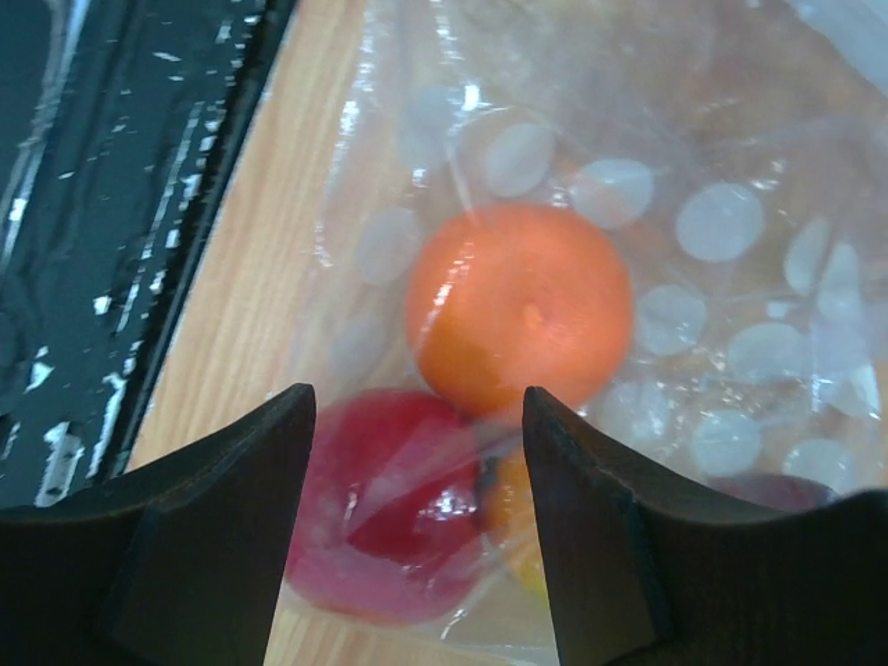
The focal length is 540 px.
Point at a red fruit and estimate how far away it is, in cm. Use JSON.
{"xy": [386, 540], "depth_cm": 16.2}
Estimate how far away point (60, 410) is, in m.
0.234
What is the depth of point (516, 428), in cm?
17.5
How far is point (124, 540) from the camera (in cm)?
6.0
